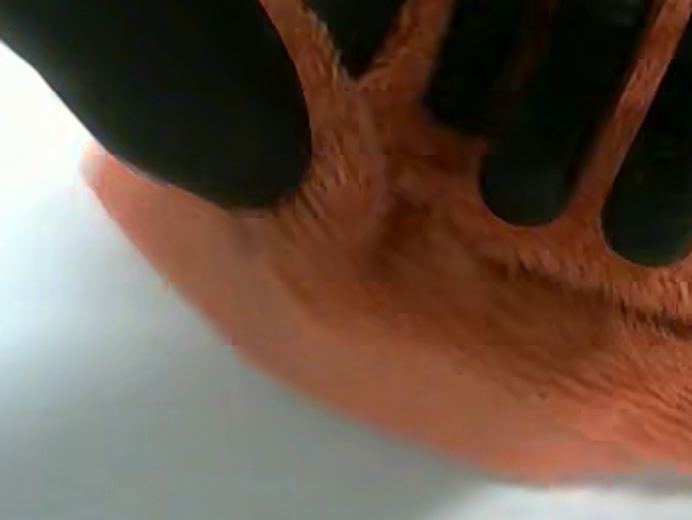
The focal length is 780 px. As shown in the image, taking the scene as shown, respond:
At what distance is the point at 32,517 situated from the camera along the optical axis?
10.4 centimetres

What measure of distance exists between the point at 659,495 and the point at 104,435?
0.297ft

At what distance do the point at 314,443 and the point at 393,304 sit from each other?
0.02 m

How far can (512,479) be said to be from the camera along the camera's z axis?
0.12m

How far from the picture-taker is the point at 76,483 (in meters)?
0.11

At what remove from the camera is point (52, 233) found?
0.12 meters

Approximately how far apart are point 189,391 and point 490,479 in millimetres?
49

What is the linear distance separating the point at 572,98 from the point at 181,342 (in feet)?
0.23

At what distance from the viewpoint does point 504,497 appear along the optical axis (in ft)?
0.40

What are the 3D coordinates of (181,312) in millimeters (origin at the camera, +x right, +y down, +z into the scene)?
(-25, 8, 122)

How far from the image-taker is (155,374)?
0.12 m

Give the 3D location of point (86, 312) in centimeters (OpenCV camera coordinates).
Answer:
(-3.8, 0.8, 12.0)

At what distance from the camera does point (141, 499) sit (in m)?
0.11

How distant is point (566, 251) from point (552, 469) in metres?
0.04

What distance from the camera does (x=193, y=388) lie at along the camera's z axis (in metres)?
0.12

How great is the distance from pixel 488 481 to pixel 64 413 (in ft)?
0.21

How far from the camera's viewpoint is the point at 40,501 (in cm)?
10.5

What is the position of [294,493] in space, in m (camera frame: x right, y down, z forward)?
(-0.007, 0.033, 0.114)
